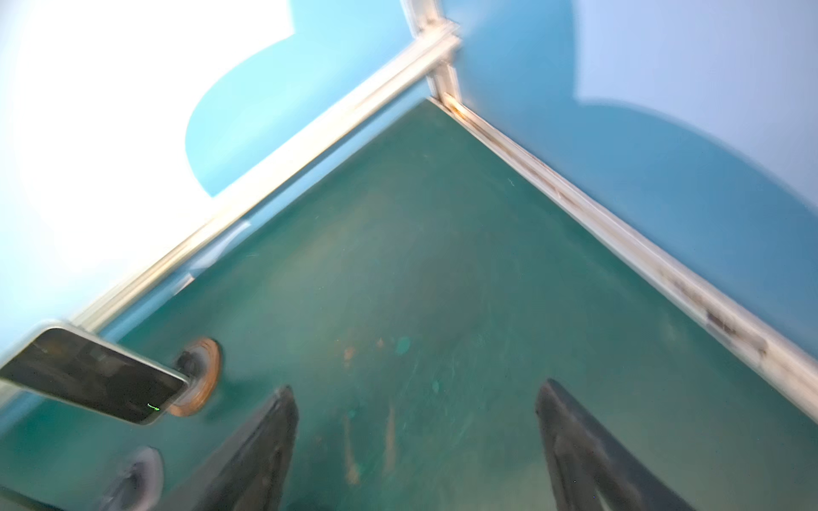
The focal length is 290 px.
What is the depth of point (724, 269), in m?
0.239
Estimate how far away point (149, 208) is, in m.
0.419
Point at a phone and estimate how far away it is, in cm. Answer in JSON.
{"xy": [69, 366], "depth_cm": 29.1}
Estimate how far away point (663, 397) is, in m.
0.230
